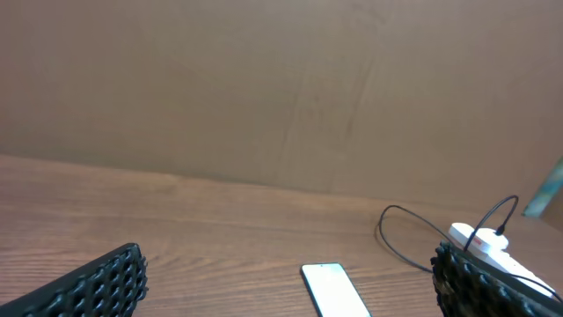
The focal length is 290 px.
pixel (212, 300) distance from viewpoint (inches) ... 14.9
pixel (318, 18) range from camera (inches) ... 22.2
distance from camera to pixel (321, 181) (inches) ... 28.6
